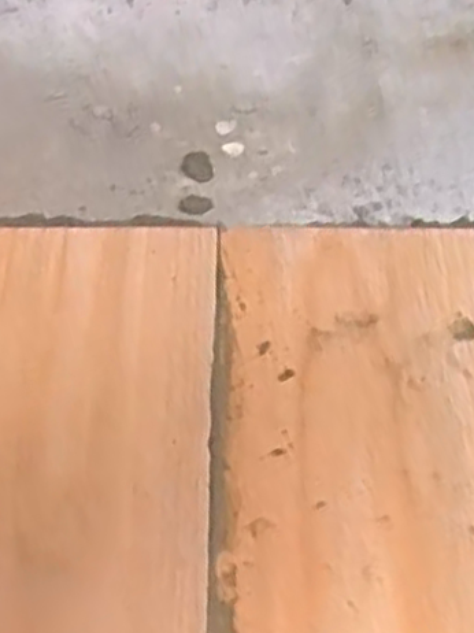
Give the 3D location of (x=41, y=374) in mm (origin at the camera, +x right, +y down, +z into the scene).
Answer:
(-113, 34, 553)

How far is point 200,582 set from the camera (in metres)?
0.48

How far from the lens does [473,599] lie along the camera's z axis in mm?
480

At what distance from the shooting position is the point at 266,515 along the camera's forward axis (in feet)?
1.65

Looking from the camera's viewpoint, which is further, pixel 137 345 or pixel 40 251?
pixel 40 251

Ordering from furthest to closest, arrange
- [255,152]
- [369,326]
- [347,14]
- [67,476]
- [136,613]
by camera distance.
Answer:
[347,14] → [255,152] → [369,326] → [67,476] → [136,613]

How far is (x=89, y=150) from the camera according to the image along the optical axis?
0.73 meters

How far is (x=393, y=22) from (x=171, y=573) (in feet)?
1.77

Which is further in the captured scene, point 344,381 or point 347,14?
point 347,14

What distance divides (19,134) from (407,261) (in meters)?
0.32

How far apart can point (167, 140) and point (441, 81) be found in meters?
0.23

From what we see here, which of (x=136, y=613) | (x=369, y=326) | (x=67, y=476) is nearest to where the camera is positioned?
(x=136, y=613)

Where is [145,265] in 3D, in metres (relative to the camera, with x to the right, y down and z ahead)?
(-0.058, -0.032, 0.604)

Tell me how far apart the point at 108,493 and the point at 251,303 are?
0.494 feet

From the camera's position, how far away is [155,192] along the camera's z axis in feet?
2.29

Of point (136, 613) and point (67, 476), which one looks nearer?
point (136, 613)

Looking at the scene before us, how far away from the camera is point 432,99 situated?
2.501 ft

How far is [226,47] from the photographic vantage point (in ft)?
2.63

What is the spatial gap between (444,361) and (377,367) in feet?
0.13

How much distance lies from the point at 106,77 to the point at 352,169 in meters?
0.22

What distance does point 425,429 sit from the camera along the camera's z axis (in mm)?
535

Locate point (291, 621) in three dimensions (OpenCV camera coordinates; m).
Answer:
(0.026, 0.149, 0.470)

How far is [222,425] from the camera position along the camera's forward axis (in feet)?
1.74
